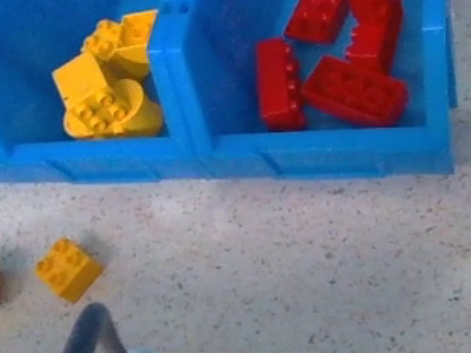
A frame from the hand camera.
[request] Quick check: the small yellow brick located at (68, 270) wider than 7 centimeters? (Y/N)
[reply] N.
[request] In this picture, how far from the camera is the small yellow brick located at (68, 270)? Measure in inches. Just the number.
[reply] 16.0
